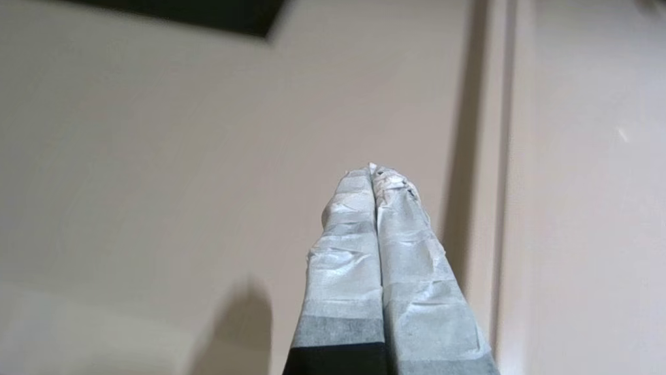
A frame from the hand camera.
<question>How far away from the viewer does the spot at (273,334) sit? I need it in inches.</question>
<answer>I'd say 8.4 inches.</answer>
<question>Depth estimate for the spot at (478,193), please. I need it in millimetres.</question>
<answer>Estimated at 255 millimetres.</answer>
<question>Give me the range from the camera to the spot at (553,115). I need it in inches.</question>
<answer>About 11.4 inches from the camera.</answer>
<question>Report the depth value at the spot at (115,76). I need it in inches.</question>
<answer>Roughly 12.2 inches.</answer>
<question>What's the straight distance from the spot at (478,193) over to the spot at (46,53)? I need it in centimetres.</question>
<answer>Roughly 33.5 centimetres.</answer>
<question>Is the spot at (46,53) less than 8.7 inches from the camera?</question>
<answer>No</answer>
